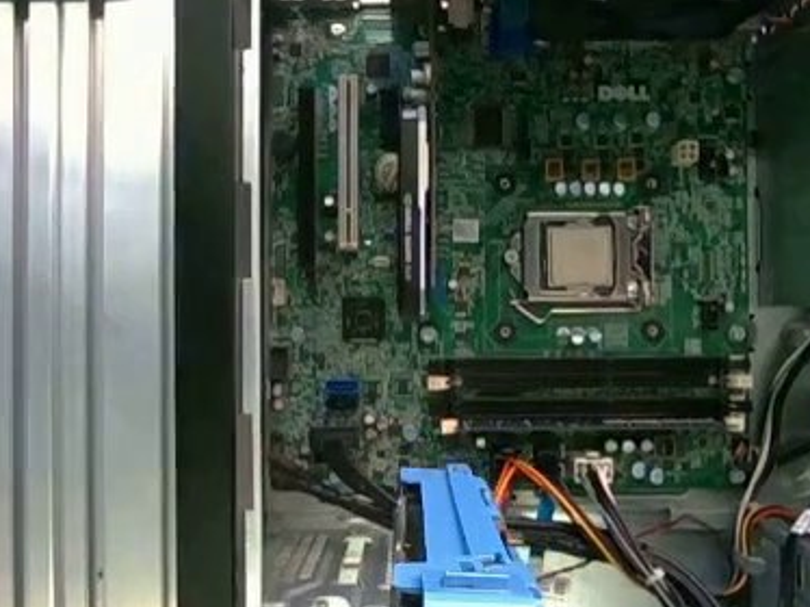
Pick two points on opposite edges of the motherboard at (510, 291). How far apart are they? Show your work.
Real size: about 20.4 cm
Opposite edges: (510, 44), (510, 451)
Apparent size = 451 - 44 = 407 px
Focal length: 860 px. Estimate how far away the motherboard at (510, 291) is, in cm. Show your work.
Depth = focal length * real size / apparent size = 860 * 20.4 / 407 = 43.1 cm
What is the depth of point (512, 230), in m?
0.434
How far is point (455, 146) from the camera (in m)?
0.435
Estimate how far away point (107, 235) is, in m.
0.451
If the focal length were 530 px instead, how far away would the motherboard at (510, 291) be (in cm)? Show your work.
Depth = focal length * real size / apparent size = 530 * 20.4 / 407 = 26.6 cm
